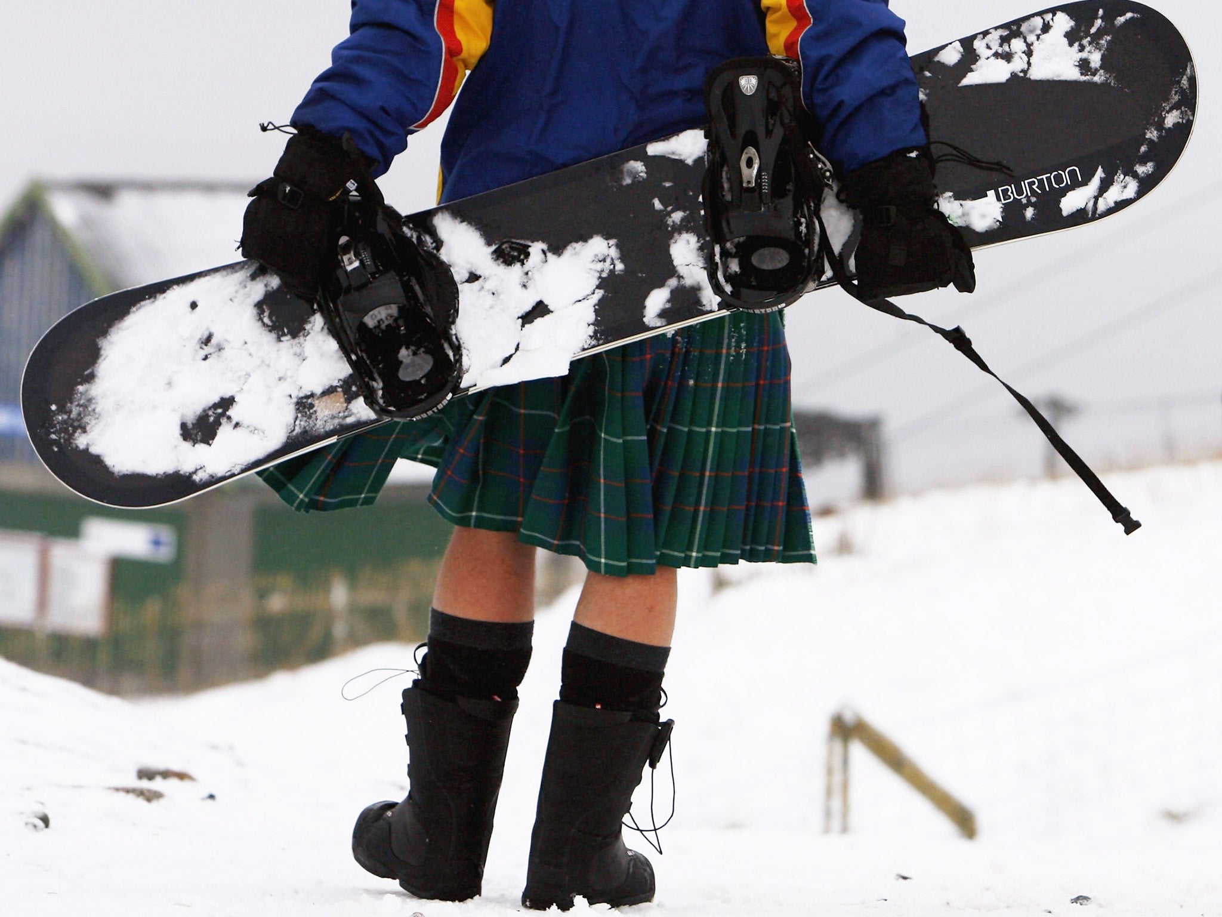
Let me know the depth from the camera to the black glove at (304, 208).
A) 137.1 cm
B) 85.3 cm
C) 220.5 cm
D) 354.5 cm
C)
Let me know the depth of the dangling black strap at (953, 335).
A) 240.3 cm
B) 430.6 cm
A)
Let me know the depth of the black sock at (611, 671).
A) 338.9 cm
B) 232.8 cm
B)
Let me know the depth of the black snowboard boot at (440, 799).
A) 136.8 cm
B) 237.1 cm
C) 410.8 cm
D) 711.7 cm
B)
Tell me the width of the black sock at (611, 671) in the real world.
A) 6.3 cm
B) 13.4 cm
B)
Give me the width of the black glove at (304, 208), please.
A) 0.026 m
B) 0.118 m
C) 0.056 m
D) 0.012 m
B)
